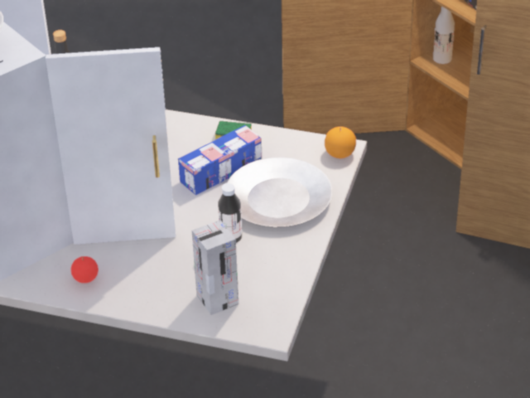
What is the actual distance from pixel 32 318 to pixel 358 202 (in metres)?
1.102

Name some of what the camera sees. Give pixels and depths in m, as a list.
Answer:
- bottle [230, 211]: 3.132 m

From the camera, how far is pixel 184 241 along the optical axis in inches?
126.30

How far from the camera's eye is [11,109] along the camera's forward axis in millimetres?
2884

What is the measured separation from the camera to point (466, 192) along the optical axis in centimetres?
409.8

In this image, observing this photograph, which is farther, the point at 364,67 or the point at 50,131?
the point at 364,67

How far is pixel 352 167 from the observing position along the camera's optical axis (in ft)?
11.175

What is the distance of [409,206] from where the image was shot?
4313 millimetres

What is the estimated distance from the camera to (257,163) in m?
3.393

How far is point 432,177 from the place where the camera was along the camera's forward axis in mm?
4421

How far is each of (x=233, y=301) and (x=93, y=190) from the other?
16.29 inches

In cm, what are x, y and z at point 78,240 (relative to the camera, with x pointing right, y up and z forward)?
(-44.2, -9.9, 319.9)

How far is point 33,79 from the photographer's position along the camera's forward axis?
9.452 feet

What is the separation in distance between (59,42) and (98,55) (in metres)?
0.650

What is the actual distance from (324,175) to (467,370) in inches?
31.50

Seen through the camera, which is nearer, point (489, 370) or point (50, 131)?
point (50, 131)

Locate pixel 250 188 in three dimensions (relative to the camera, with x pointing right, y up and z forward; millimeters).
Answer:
(-36, 26, 3346)

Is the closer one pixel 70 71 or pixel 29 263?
pixel 70 71
